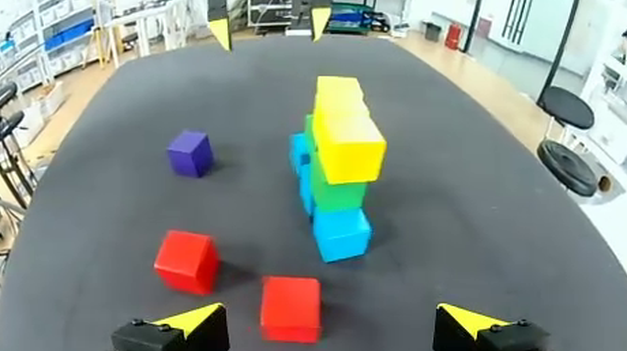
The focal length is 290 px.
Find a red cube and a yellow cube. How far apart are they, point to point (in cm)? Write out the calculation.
Red cube: at (292, 298), depth ≈ 14.7 cm
Yellow cube: at (352, 146), depth ≈ 15.1 cm
Difference across the image ≈ 8.8 cm
Depth difference = 15.1 - 14.7 = 0.4 cm
Total distance = √(difference across the image² + depth difference²) = √(8.8² + 0.4²) = 8.8 cm
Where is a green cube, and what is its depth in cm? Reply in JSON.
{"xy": [330, 196], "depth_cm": 18.1}
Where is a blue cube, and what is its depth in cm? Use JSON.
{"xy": [342, 231], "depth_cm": 18.6}
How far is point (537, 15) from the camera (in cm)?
250.3
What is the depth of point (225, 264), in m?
0.188
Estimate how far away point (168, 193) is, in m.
0.225
